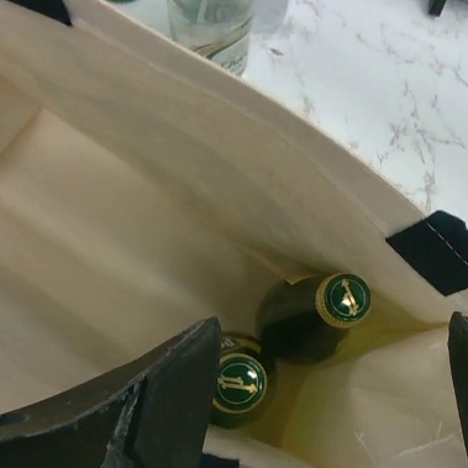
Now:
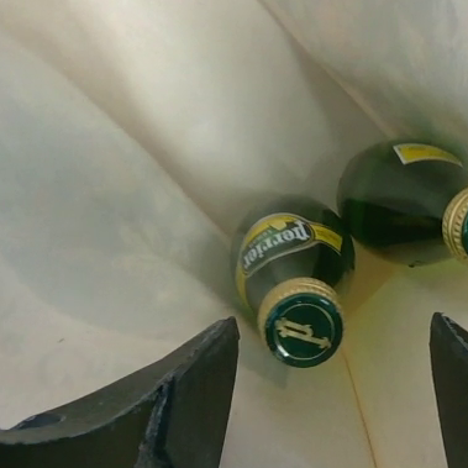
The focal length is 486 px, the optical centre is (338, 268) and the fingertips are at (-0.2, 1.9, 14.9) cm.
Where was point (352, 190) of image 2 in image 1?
[264, 317]
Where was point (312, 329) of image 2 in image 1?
[243, 380]
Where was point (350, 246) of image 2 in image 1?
[270, 356]
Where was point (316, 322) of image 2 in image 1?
[245, 375]
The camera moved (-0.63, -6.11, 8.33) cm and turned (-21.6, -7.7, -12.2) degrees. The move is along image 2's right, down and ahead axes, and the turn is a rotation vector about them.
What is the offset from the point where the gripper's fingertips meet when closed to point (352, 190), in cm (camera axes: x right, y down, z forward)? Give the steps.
Match in image 1: (264, 317)
Lens distortion: small
Without the rotation = (264, 317) rotated by (21.6, 7.7, 12.2) degrees = (340, 121)
Disparity in y = 121 − 190 = -69 px
Pixels from centre = 121 − 268 = -147 px
Depth = (focal length × move down − pixels from centre × move ahead) ÷ disparity = (486 × (-6.11) − (-147) × 8.33) ÷ (-69) = (-2969.46 − (-1224.51)) ÷ (-69) = -1744.95 ÷ (-69) = 25.3 cm
Right of the camera = (x − centre x) × depth ÷ focal length = (352 − 338) × 25.3 ÷ 486 = 0.7 cm
Down from the camera = (y − centre y) × depth ÷ focal length = (190 − 268) × 25.3 ÷ 486 = -4.1 cm
Offset = (right, down, depth) − fingertips = (0.7, -4.1, 25.3) − (-0.2, 1.9, 14.9) = (0.9, -6.0, 10.4) cm
Between the fingers? no
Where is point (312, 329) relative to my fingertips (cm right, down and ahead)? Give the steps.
Match in image 1: (243, 380)
Lens distortion: small
Without the rotation = (243, 380) rotated by (21.6, 7.7, 12.2) degrees = (309, 180)
Disparity in y = 180 − 329 = -149 px
Pixels from centre = 180 − 268 = -88 px
Depth = (focal length × move down − pixels from centre × move ahead) ÷ disparity = (486 × (-6.11) − (-88) × 8.33) ÷ (-149) = (-2969.46 − (-733.04)) ÷ (-149) = -2236.42 ÷ (-149) = 15.0 cm
Right of the camera = (x − centre x) × depth ÷ focal length = (312 − 338) × 15.0 ÷ 486 = -0.8 cm
Down from the camera = (y − centre y) × depth ÷ focal length = (329 − 268) × 15.0 ÷ 486 = 1.9 cm
Offset = (right, down, depth) − fingertips = (-0.8, 1.9, 15.0) − (-0.2, 1.9, 14.9) = (-0.6, 0.0, 0.1) cm
Between the fingers? yes
